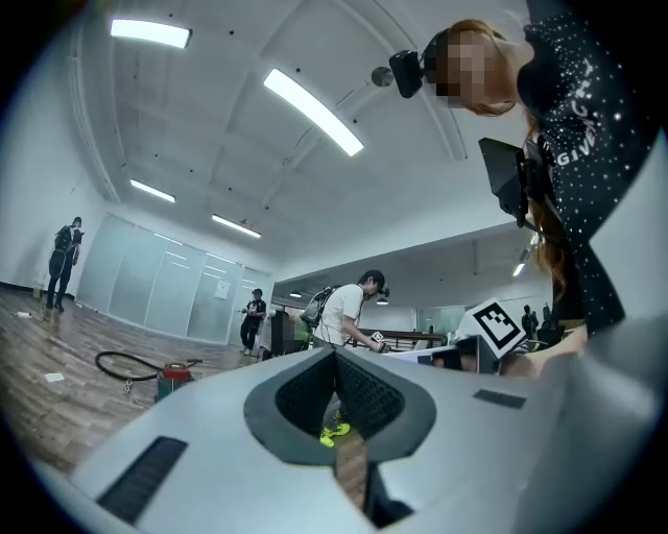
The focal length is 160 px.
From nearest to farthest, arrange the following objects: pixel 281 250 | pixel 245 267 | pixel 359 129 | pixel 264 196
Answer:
pixel 359 129 → pixel 264 196 → pixel 245 267 → pixel 281 250

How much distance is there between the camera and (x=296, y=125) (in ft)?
6.825

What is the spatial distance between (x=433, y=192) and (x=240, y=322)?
5.545 m

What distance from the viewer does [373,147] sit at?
87.99 inches

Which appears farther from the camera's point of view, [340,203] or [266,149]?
[340,203]

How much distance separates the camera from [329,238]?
3.627 meters

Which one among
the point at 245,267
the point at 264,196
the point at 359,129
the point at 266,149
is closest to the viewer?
the point at 359,129

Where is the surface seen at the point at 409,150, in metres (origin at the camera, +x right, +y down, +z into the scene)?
(1.265, -1.947, 2.117)

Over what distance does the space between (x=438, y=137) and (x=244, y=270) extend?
5.601m

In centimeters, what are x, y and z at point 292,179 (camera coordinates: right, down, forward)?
(-90.2, -194.4, 317.2)

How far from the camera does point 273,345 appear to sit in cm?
267.0

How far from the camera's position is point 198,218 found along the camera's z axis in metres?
3.698

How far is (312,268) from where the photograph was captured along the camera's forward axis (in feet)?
12.383

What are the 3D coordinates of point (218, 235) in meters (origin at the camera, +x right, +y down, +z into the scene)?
(-3.460, -0.975, 4.092)

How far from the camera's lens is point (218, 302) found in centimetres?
381.8

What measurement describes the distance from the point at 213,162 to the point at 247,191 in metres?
1.097

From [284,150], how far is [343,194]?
1.588 m

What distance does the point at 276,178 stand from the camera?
3.181 m

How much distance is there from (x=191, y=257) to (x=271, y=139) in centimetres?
365.7

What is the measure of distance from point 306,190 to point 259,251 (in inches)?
105.93

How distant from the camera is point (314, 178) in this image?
3.119 metres

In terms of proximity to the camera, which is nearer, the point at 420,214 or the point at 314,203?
the point at 420,214

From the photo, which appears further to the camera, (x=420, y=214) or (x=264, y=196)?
(x=264, y=196)
